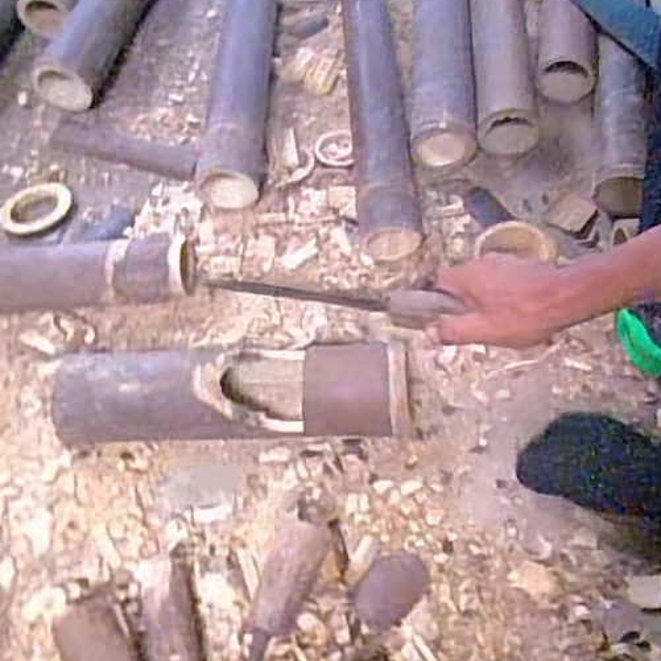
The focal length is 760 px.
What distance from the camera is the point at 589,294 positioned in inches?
21.15

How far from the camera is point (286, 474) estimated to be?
700 millimetres

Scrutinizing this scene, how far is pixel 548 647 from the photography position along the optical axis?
61.1 centimetres

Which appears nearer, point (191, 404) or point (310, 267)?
point (191, 404)

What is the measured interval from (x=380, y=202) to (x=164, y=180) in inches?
10.77

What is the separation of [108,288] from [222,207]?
0.503 ft

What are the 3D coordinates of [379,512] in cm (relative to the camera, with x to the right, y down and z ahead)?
(4.4, 15.0, 67.8)

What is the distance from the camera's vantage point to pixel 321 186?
0.87 metres

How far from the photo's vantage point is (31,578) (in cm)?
67.0

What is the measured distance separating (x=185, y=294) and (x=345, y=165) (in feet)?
0.79

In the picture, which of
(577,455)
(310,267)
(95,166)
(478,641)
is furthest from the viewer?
(95,166)

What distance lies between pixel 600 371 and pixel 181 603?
411mm

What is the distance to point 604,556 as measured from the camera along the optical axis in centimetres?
63.3

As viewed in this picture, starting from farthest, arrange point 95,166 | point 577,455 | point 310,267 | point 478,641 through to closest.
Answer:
1. point 95,166
2. point 310,267
3. point 577,455
4. point 478,641

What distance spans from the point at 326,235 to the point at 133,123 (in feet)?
1.04

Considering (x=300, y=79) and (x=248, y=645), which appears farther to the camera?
(x=300, y=79)

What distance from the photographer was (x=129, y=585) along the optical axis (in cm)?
65.8

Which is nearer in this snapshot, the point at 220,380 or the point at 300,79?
the point at 220,380

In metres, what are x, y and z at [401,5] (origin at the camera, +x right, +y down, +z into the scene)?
(0.101, -0.463, 1.029)

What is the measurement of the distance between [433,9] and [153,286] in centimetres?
50.5

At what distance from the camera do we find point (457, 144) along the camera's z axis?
83.7cm

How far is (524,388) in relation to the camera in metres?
0.72

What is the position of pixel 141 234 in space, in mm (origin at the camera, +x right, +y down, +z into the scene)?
(-199, -106, 829)
